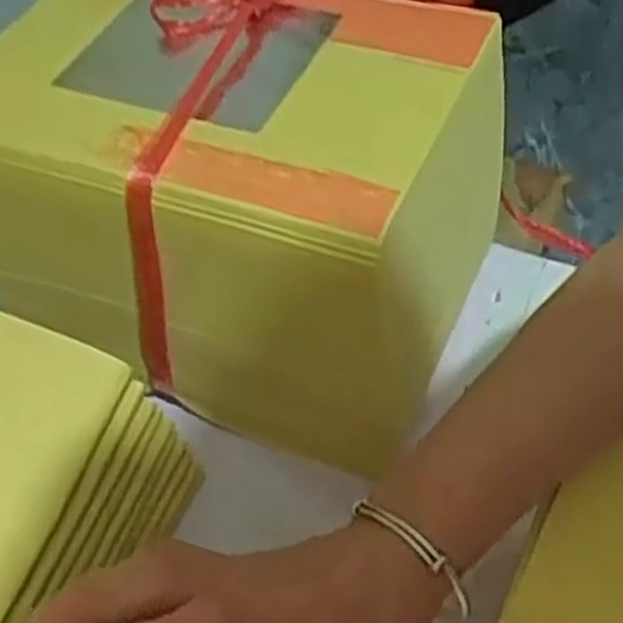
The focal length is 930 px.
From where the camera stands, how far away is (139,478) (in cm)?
43.4

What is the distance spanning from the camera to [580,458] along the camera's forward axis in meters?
0.348

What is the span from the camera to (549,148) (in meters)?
1.972

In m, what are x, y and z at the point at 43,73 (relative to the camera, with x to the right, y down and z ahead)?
(-0.123, -0.109, 0.433)

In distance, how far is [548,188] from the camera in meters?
1.591

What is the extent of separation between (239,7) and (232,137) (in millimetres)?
93

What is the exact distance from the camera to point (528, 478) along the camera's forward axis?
0.355 metres

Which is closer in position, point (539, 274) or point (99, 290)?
point (99, 290)

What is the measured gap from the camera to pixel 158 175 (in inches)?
14.77

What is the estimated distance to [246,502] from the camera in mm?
490

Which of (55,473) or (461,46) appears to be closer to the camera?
(55,473)

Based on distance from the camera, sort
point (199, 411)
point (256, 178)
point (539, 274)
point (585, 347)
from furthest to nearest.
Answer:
point (539, 274) > point (199, 411) > point (256, 178) > point (585, 347)

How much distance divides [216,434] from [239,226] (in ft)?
0.547

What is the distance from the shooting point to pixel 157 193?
0.375m

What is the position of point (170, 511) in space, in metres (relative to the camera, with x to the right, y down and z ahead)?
(-0.070, 0.099, 0.457)

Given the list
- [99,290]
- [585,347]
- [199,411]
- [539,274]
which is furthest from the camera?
[539,274]

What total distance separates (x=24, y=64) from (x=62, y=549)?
0.734ft

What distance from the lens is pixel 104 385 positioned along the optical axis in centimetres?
40.5

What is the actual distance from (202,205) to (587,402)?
0.165m

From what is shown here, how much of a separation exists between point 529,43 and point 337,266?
1.809 meters

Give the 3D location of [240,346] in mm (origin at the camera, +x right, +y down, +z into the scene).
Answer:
(-33, 16, 428)

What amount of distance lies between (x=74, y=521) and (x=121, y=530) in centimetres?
2.8

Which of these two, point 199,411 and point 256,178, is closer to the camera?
point 256,178
